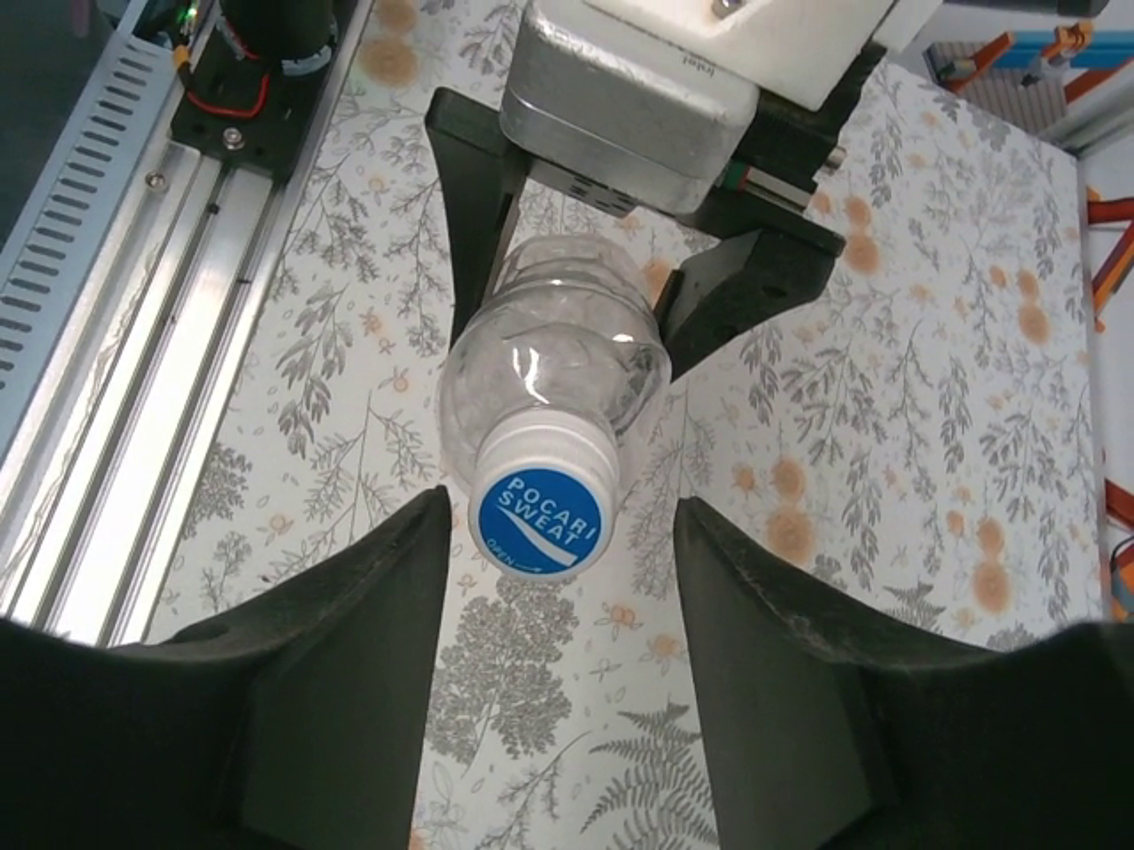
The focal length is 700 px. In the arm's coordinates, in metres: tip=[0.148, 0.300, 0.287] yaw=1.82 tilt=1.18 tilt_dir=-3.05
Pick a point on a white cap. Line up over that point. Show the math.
White cap: at (544, 486)
Where the gripper would land: (562, 511)
Gap right in the picture ≈ -0.010 m
Gap up in the picture ≈ 0.002 m
Picture right, in the arm's axes = (cos(yaw), sin(yaw)) = (cos(1.82), sin(1.82)) = (-0.247, 0.969)
Picture up, in the arm's axes = (-sin(yaw), cos(yaw)) = (-0.969, -0.247)
Move = gap right · picture right + gap up · picture up = -0.010 · (-0.247, 0.969) + 0.002 · (-0.969, -0.247) = (0.001, -0.010) m
New position = tip + move = (0.148, 0.300) + (0.001, -0.010) = (0.149, 0.290) m
Distance to move = √(0.001² + (-0.010)²) = 0.010 m
Lined up before the move (within 0.02 m)? 0.010 < 0.02, so yes
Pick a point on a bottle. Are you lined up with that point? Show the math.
Bottle: at (557, 372)
Where the gripper would land: (562, 511)
Gap right in the picture ≈ -0.001 m
Gap up in the picture ≈ 0.033 m
Picture right, in the arm's axes = (cos(yaw), sin(yaw)) = (cos(1.82), sin(1.82)) = (-0.247, 0.969)
Picture up, in the arm's axes = (-sin(yaw), cos(yaw)) = (-0.969, -0.247)
Move = gap right · picture right + gap up · picture up = -0.001 · (-0.247, 0.969) + 0.033 · (-0.969, -0.247) = (-0.032, -0.009) m
New position = tip + move = (0.148, 0.300) + (-0.032, -0.009) = (0.116, 0.291) m
Distance to move = √((-0.032)² + (-0.009)²) = 0.033 m
Lined up (within 0.02 m)? 0.033 ≥ 0.02, so no
